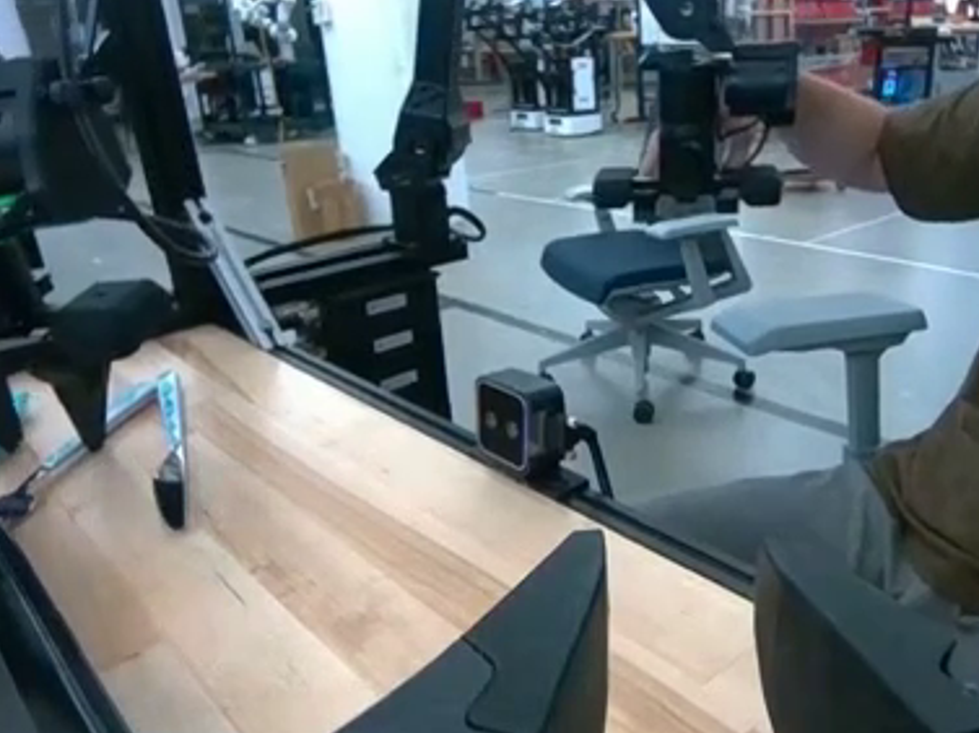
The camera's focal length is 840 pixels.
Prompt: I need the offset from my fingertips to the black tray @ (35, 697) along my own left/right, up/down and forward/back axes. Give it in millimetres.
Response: The move is 227 millimeters to the left, 151 millimeters down and 163 millimeters forward.

